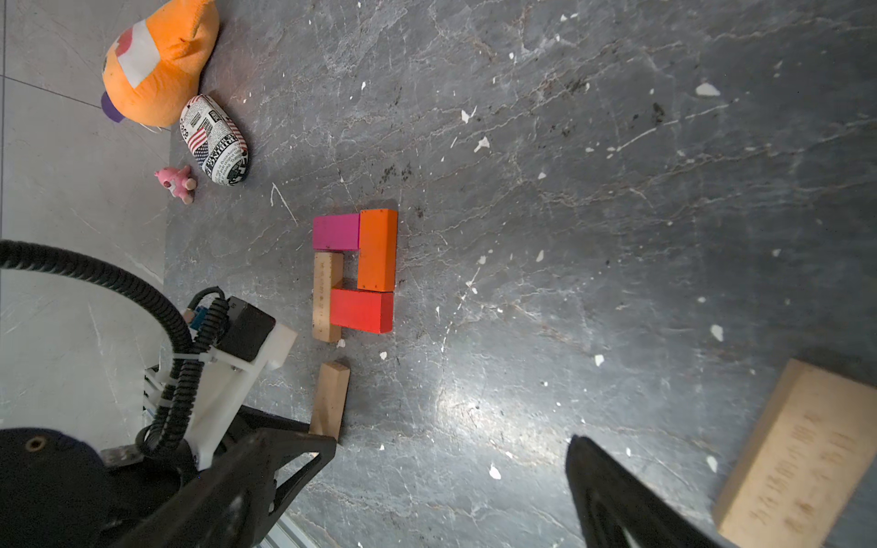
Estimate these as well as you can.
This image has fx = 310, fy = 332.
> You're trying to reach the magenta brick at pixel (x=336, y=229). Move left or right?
left
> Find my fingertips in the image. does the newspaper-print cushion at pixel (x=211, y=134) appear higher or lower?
higher
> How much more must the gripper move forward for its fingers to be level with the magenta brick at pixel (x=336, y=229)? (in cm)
approximately 19.1 centimetres
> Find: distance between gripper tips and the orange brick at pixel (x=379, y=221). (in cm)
approximately 17.3 centimetres
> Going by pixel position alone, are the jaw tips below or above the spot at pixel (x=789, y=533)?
above
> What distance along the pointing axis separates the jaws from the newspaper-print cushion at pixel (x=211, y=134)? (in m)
approximately 0.347 metres
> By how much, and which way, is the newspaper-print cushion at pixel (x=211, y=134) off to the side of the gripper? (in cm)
26.4 centimetres left
